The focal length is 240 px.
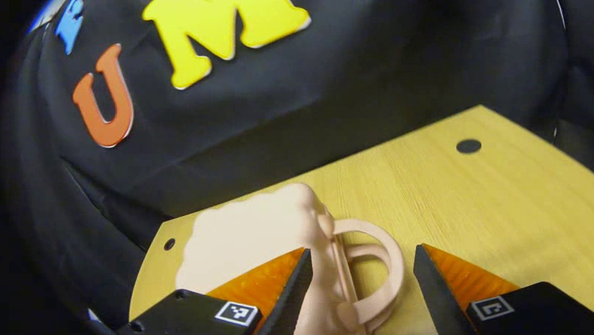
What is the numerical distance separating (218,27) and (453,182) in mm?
549

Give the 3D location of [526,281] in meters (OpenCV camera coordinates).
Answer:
(0.220, 0.148, 0.131)

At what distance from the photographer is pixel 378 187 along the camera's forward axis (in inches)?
15.60

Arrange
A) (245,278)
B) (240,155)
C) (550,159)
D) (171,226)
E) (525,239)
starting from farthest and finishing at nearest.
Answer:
(171,226), (240,155), (550,159), (525,239), (245,278)

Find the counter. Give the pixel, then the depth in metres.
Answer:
(523,222), 0.185 metres

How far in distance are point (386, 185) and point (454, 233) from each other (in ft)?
0.543

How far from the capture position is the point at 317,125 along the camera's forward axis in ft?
1.626

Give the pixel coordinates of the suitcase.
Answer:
(262,252)

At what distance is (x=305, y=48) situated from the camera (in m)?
0.406

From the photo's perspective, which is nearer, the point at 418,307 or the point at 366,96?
the point at 418,307

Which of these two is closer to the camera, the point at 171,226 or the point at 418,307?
the point at 418,307

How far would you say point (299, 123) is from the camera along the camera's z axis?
49.4 centimetres

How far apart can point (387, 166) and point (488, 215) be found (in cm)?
22.8

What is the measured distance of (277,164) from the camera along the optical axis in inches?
21.95

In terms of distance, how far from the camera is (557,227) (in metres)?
0.142

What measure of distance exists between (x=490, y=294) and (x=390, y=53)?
47.4 cm

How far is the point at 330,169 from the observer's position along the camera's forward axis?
20.60 inches

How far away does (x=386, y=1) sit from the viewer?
12.97 inches

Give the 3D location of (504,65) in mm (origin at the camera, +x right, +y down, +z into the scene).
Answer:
(488, -289, 362)
